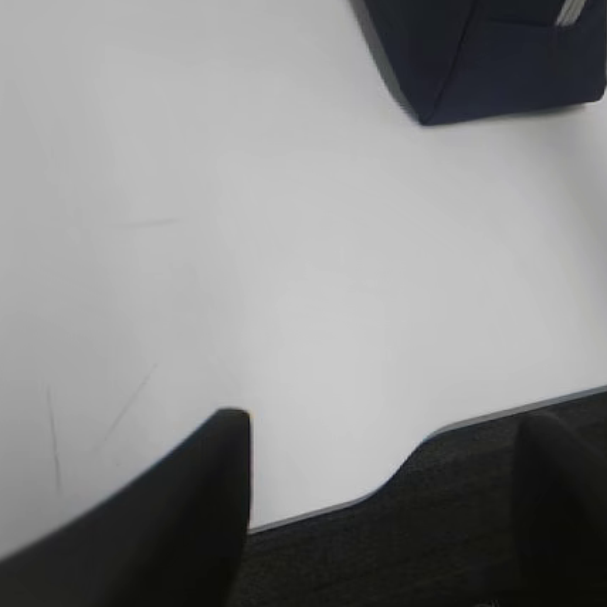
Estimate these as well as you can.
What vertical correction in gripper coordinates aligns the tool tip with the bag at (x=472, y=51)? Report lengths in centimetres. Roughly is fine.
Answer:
Move 6 centimetres up.
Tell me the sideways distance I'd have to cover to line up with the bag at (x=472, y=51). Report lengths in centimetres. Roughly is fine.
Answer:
Around 5 centimetres to the right.
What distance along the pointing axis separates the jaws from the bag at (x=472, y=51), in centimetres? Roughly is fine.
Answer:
Approx. 34 centimetres.
